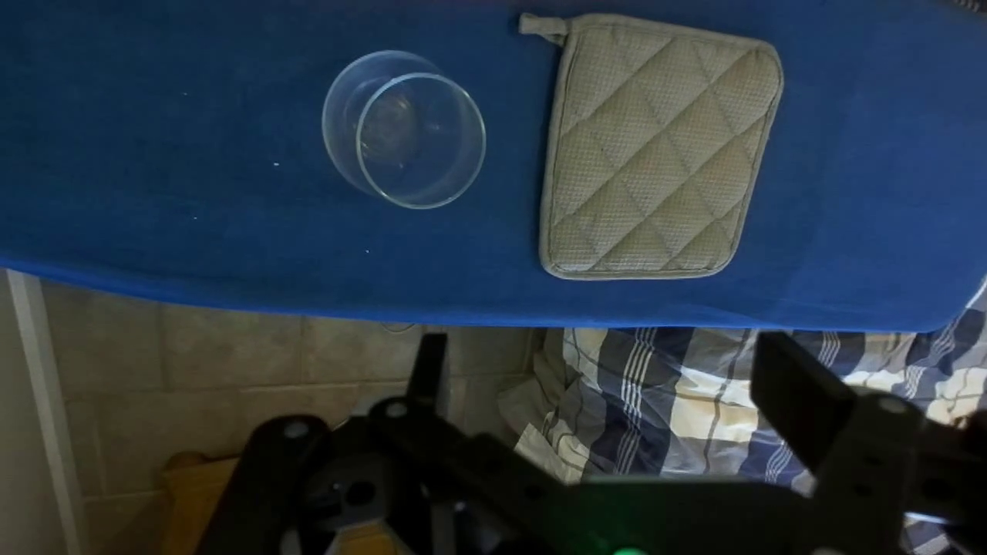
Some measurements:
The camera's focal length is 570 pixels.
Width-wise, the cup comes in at eleven centimetres.
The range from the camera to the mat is forty-seven centimetres.
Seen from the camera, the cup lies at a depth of forty centimetres.
